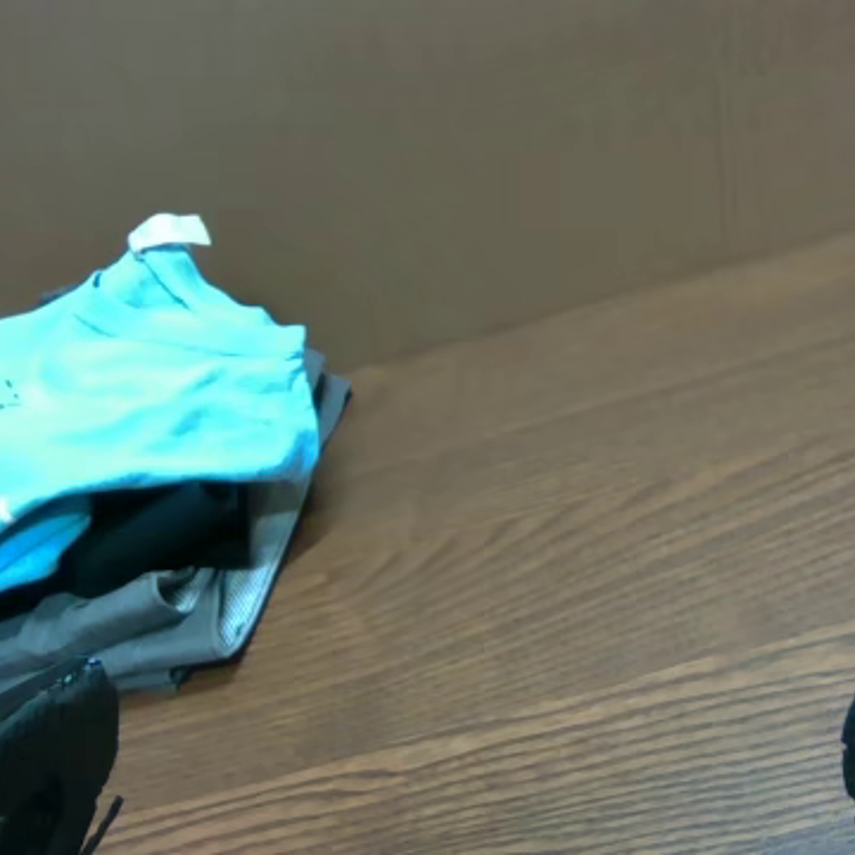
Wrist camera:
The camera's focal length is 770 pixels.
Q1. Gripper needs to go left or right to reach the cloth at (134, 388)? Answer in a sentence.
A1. The cloth at (134, 388) lies to the gripper's left.

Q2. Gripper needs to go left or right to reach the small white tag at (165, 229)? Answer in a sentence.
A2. The small white tag at (165, 229) lies to the gripper's left.

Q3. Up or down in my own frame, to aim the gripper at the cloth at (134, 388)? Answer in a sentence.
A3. In the tool frame, the vertical direction toward the cloth at (134, 388) is down.

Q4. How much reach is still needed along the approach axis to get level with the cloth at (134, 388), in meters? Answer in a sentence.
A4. To be level with the cloth at (134, 388), the gripper must still advance 0.286 meters.

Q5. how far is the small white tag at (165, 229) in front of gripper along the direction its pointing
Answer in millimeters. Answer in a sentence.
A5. In the gripper's forward direction, the gap from the tips to the small white tag at (165, 229) measures 391 millimeters.

